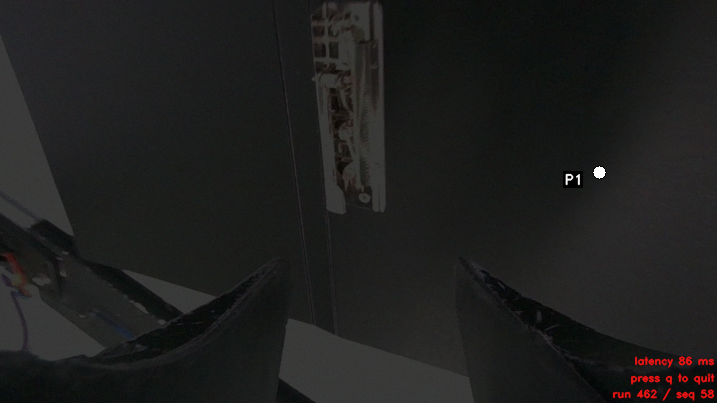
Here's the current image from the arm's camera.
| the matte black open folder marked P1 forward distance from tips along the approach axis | 4 cm |
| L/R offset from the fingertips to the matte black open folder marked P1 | right by 9 cm |
